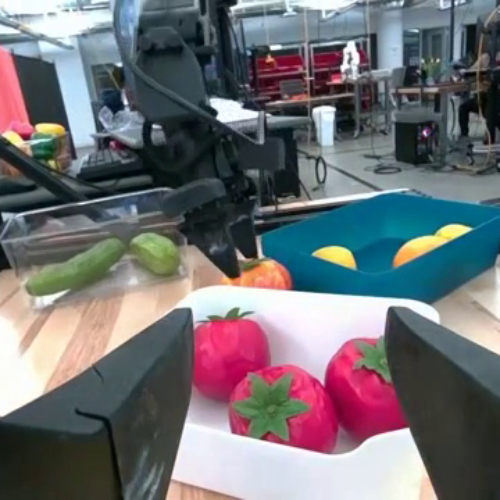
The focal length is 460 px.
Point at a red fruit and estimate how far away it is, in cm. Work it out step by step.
Position in the image: (281, 411)
Edges: (233, 393), (335, 415)
Size in the image = √((335 − 233)² + (415 − 393)²) = 104 px
True size ≈ 6.4 cm
Depth = focal length × true size ÷ size in the image = 460 × 6.4 ÷ 104 = 28.3 cm
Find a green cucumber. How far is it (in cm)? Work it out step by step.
Position in the image: (68, 275)
Edges: (28, 293), (125, 249)
Size in the image = √((125 − 28)² + (293 − 249)²) = 107 px
True size ≈ 13.2 cm
Depth = focal length × true size ÷ size in the image = 460 × 13.2 ÷ 107 = 56.7 cm
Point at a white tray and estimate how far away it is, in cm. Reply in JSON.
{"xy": [238, 465], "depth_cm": 25.7}
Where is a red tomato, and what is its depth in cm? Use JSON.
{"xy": [361, 390], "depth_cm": 28.1}
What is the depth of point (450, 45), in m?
4.246
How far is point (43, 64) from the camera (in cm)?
314.6
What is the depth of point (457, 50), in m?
4.450
